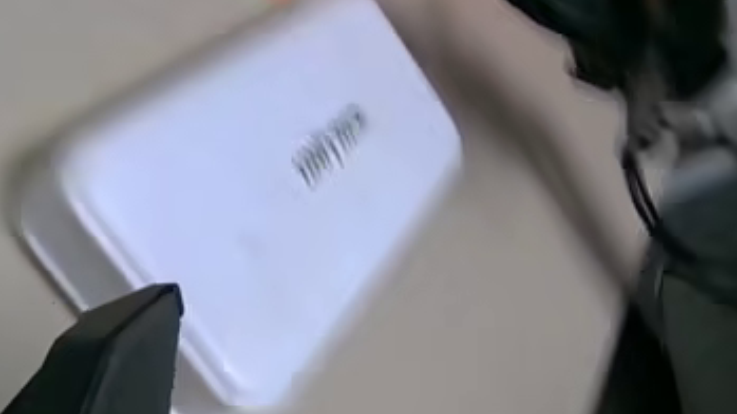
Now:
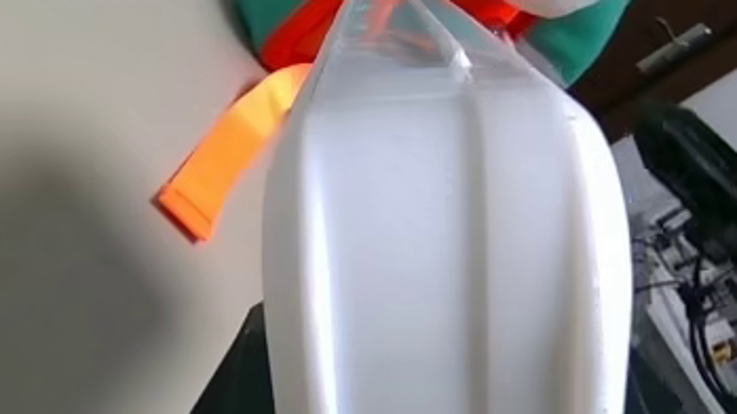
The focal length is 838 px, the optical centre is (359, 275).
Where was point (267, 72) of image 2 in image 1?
out of view
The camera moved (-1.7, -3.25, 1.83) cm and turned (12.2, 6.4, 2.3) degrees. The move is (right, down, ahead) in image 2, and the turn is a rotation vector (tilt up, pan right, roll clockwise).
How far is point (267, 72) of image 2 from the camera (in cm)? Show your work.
Match in image 1: out of view, so can't triangulate
Depth ≈ 50.7 cm
